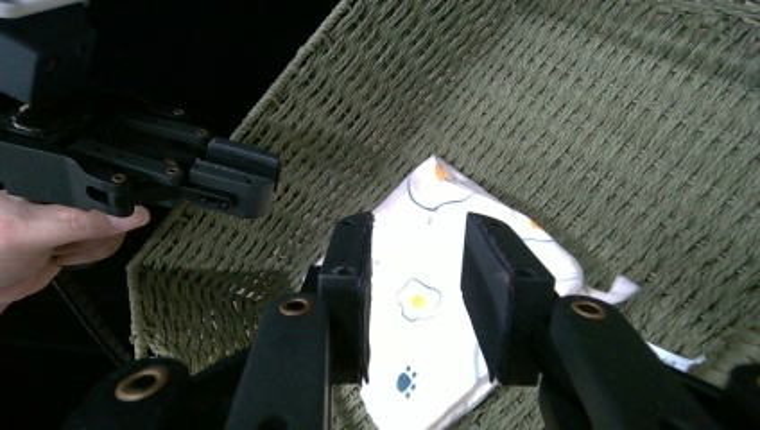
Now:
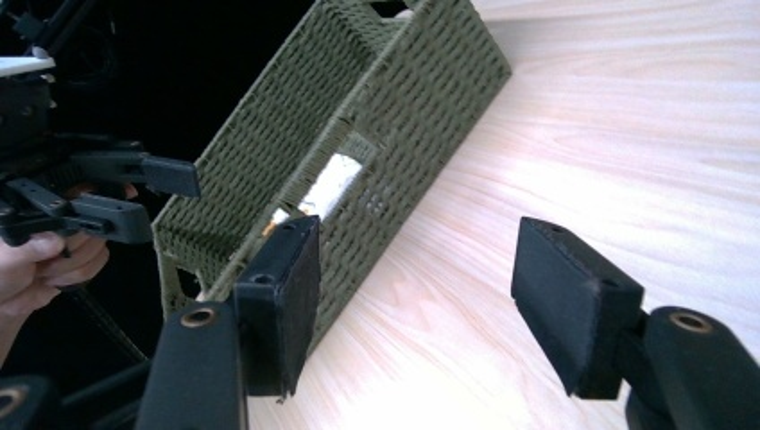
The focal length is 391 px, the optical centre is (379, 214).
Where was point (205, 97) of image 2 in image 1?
out of view
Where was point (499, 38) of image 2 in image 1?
out of view
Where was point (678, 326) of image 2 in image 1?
on the gripper
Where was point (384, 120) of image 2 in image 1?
out of view
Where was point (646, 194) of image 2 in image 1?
out of view
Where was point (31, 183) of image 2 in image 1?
moved
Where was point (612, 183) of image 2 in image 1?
out of view
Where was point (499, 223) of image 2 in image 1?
out of view
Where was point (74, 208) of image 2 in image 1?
moved
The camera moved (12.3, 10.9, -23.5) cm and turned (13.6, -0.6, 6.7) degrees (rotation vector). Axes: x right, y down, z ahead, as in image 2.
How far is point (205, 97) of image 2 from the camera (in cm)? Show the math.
Same point in image 1: out of view, so can't triangulate
Estimated depth ≈ 100.8 cm
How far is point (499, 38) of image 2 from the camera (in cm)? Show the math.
Same point in image 1: out of view, so can't triangulate
Estimated depth ≈ 42.5 cm
